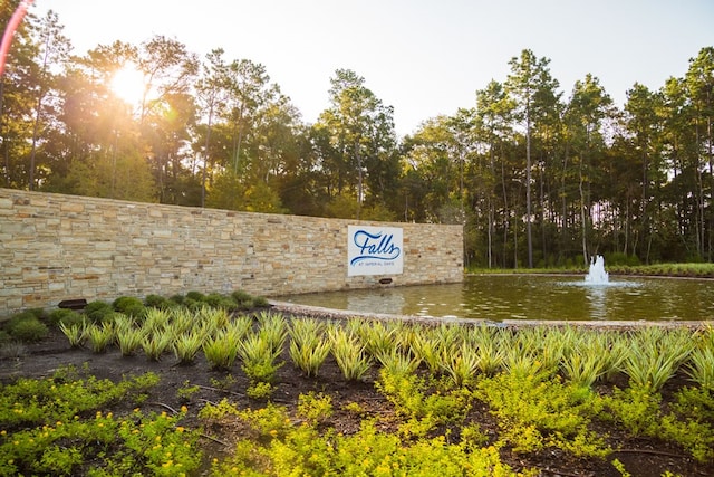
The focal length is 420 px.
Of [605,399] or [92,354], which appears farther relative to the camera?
[92,354]

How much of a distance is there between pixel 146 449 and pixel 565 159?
2980 cm

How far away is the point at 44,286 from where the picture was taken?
25.4 feet

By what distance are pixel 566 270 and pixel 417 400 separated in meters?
21.5

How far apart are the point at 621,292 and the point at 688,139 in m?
21.6

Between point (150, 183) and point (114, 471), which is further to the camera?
point (150, 183)

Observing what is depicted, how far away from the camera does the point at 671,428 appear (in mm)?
2617

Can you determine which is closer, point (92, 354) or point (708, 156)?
point (92, 354)

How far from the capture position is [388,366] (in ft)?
12.9

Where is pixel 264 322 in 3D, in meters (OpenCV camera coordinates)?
(-1.22, 1.11, 5.56)

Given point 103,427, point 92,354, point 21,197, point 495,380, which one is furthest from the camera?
point 21,197

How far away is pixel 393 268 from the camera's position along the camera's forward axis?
601 inches

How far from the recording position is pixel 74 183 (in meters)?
19.2

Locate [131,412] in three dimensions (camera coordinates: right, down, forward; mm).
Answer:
(-1759, 1355, 3260)

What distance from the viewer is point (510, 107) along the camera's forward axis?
26203 mm

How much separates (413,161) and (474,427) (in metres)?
35.0

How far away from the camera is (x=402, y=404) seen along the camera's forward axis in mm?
3234

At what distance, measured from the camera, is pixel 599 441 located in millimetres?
2473

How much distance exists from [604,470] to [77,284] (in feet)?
29.5

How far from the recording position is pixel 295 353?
14.4 feet

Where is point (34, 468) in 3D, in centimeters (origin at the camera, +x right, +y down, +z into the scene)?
(-183, 130, 237)

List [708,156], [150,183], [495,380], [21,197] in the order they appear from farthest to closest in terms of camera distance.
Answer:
[708,156] > [150,183] > [21,197] > [495,380]

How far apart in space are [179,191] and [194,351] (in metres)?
28.4
